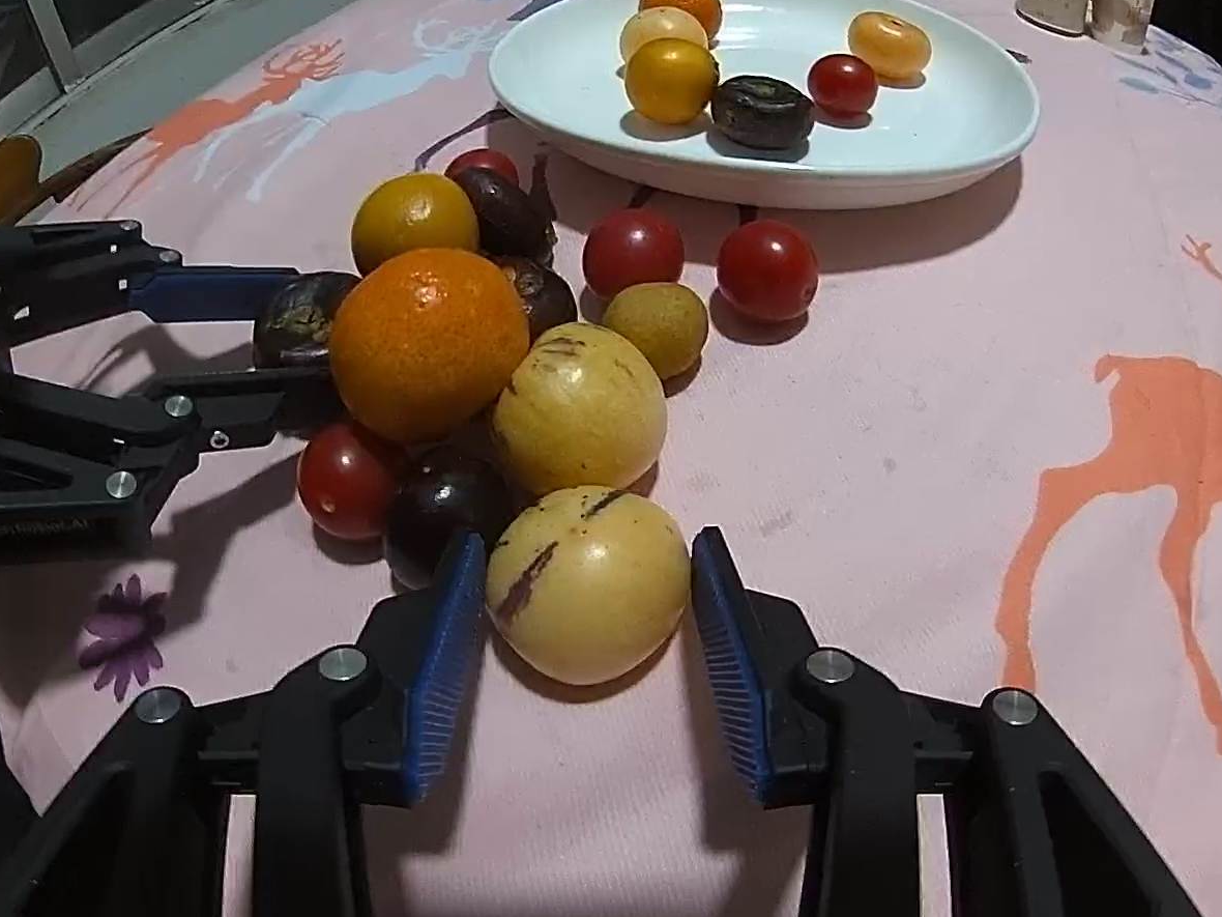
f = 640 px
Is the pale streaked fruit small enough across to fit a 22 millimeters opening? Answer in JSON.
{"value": false}
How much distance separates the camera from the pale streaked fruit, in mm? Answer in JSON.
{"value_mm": 108}
